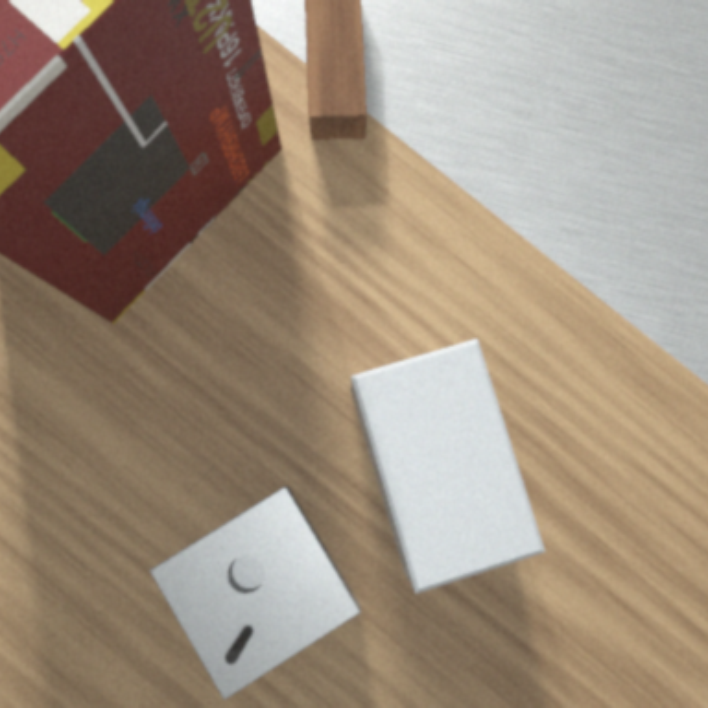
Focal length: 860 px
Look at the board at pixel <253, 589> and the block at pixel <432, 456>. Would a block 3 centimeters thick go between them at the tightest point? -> No
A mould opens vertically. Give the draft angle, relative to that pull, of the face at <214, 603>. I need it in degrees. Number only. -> 90
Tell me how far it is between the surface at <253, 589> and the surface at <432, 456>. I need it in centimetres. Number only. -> 10
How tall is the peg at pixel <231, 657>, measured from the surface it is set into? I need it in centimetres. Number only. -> 5
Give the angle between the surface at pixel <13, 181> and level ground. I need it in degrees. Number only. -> 90
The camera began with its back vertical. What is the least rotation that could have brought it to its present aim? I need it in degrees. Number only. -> 82
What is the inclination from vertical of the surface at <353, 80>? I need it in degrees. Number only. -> 89
